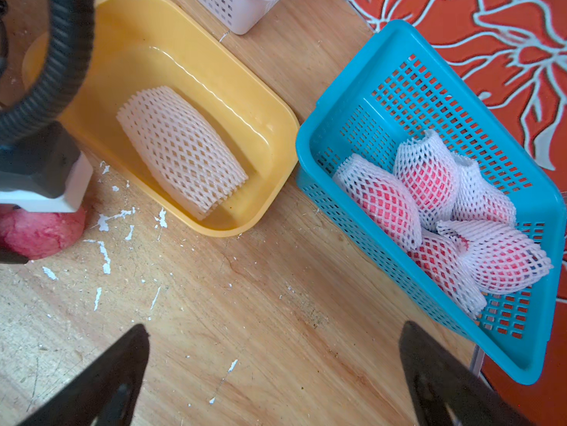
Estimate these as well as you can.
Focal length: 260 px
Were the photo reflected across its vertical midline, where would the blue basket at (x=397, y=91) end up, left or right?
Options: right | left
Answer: left
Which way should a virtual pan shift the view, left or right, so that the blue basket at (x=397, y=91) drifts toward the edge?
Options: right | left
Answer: left
